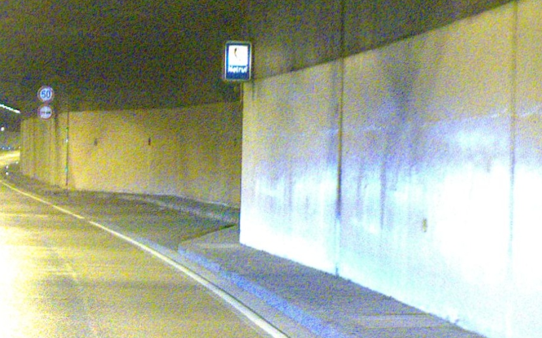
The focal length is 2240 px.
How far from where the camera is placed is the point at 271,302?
23.2m

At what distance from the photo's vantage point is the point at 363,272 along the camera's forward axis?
26285mm

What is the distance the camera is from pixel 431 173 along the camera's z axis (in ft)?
71.0

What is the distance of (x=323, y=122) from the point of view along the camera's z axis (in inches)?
1176

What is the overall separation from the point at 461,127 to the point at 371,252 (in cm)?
605

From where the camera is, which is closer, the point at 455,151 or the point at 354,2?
the point at 455,151

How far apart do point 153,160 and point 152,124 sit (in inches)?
42.7

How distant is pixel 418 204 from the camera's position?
22397mm

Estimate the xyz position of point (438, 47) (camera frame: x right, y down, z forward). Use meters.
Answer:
(1.59, -1.15, 21.44)

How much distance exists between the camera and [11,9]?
55.2 metres

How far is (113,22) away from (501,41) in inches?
1782

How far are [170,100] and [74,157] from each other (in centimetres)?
1238

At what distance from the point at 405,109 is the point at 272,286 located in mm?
3289

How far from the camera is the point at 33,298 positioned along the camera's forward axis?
22734mm

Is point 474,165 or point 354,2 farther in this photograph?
point 354,2

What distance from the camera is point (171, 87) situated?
68.0m

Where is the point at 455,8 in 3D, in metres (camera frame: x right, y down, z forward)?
(1.67, -1.45, 20.50)

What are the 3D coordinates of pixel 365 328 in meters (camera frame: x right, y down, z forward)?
(0.76, 1.29, 18.21)

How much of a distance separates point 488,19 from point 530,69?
192cm

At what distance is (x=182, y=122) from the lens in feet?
220
